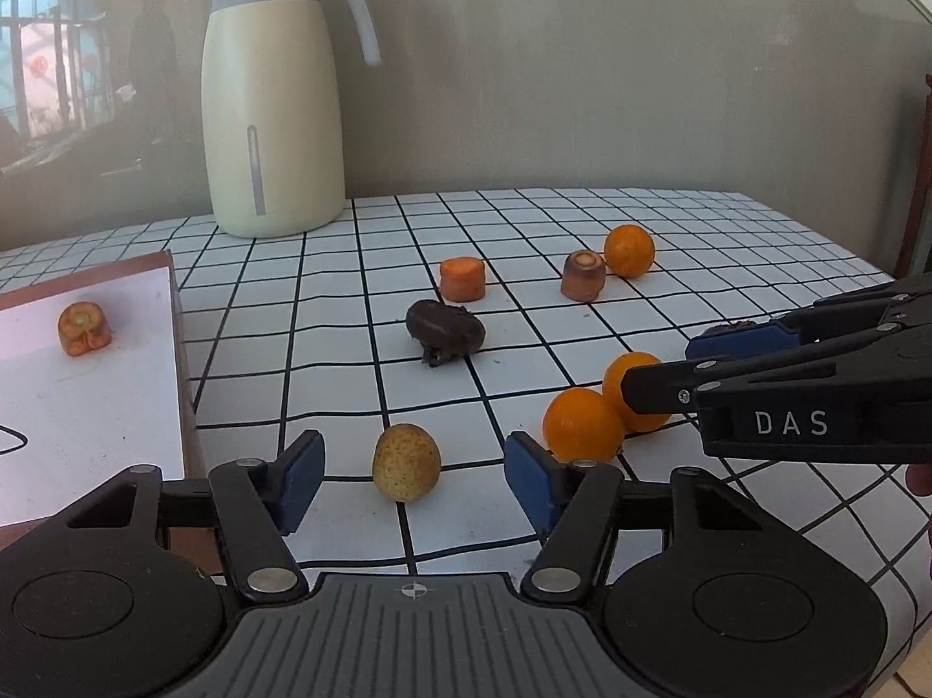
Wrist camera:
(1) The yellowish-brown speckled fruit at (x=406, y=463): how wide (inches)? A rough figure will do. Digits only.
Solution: 1
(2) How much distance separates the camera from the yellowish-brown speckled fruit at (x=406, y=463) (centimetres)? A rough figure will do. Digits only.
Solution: 16
